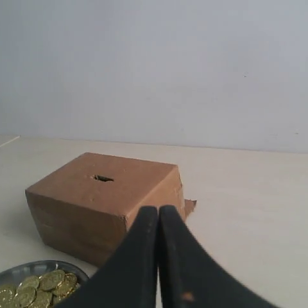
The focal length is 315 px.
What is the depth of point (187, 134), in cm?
78.1
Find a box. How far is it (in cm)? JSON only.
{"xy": [105, 202], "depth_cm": 40.9}
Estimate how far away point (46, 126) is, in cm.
101.4
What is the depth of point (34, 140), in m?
1.024
